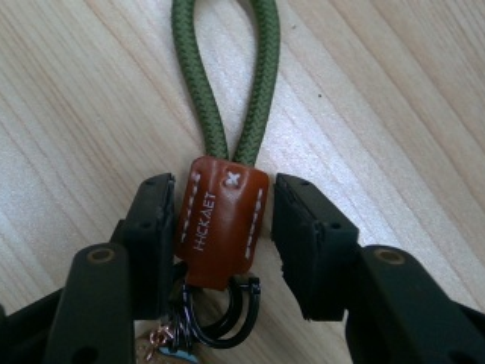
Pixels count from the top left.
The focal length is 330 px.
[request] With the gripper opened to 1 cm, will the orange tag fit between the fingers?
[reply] No
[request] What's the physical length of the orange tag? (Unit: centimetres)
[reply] 3.8 cm
